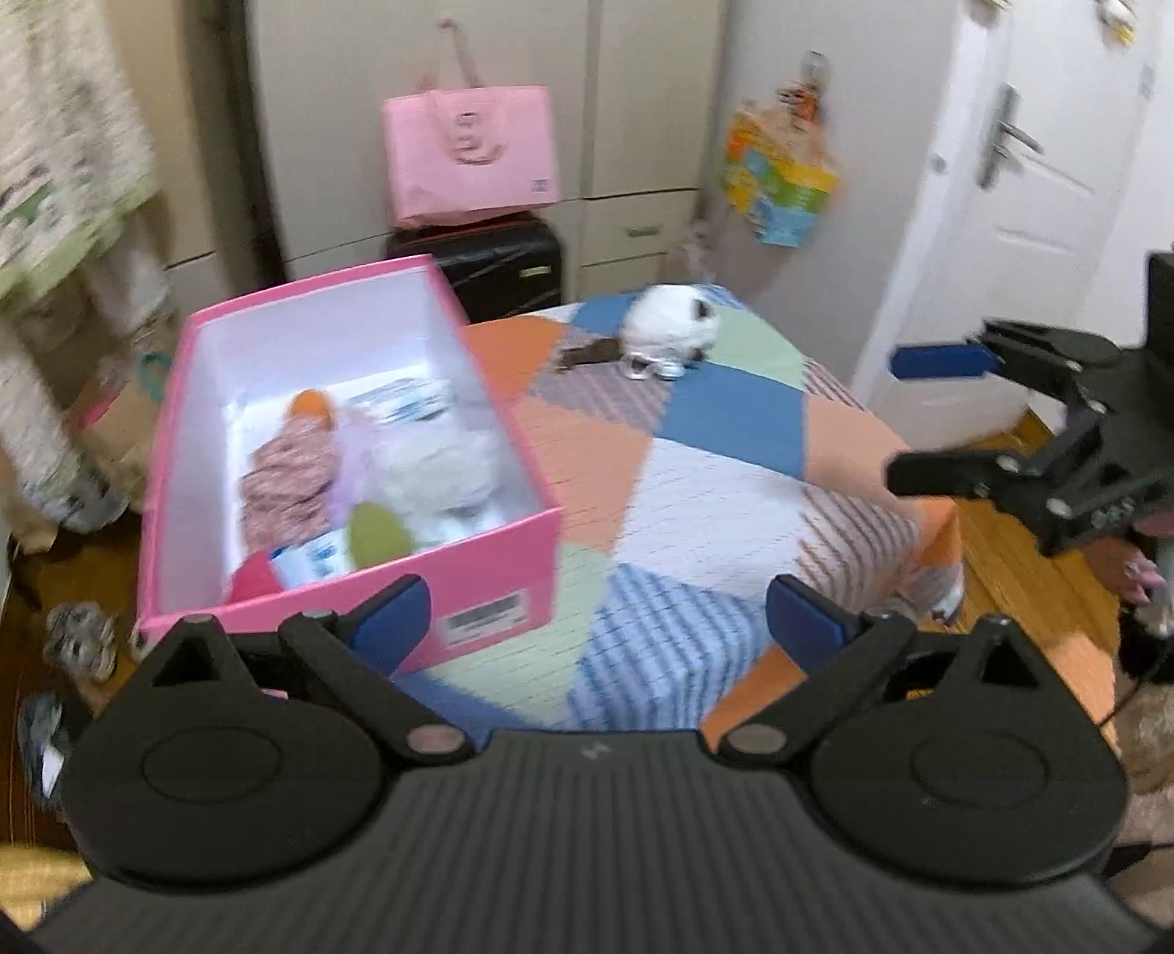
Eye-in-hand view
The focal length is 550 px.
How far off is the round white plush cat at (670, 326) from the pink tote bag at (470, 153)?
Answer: 69.5 centimeters
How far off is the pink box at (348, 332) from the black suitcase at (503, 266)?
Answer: 61.8 centimeters
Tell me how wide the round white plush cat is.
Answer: 8.8 centimeters
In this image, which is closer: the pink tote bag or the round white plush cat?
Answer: the round white plush cat
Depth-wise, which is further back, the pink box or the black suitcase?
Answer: the black suitcase
